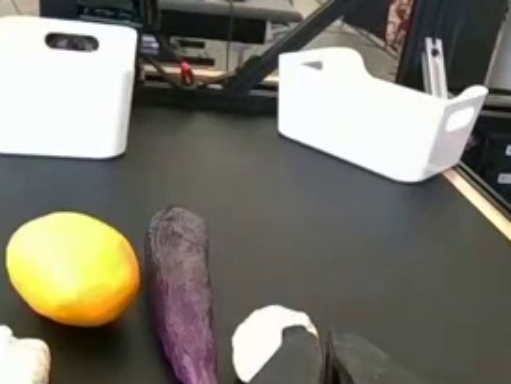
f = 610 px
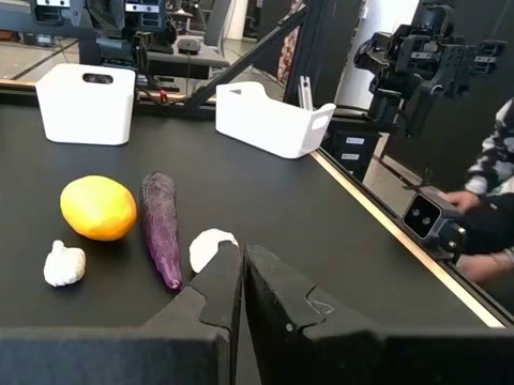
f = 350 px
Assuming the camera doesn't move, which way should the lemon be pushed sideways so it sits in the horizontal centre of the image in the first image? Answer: right
